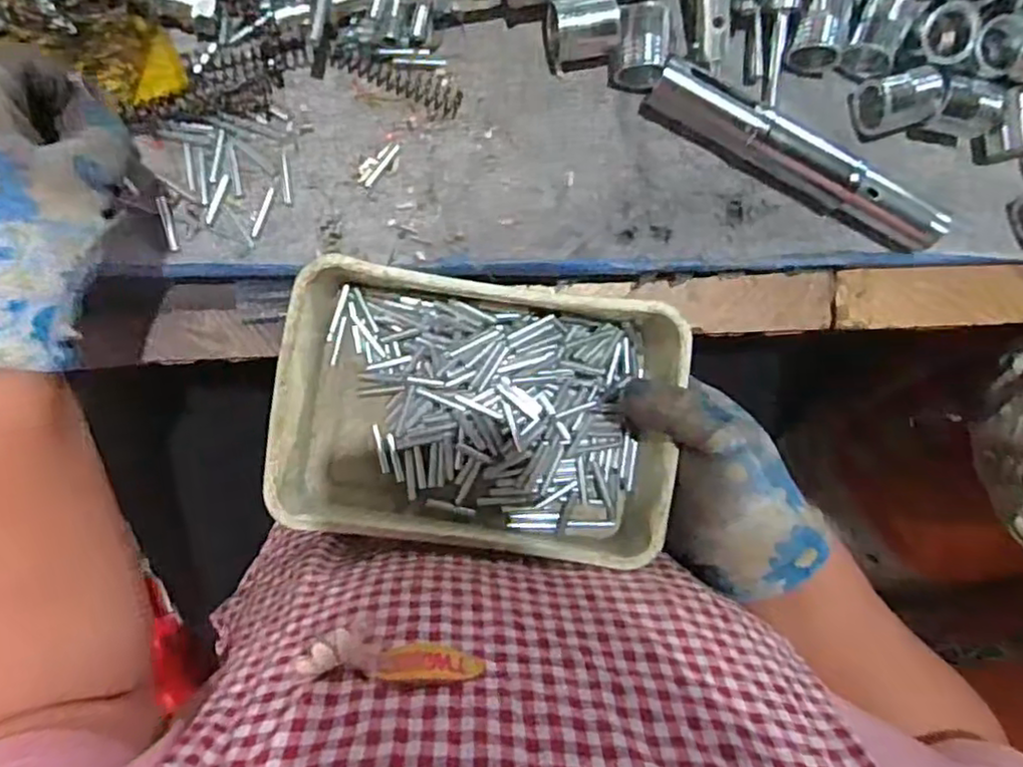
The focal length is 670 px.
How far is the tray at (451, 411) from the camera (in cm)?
35.3
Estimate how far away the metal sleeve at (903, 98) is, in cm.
37.7
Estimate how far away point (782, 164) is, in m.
0.359
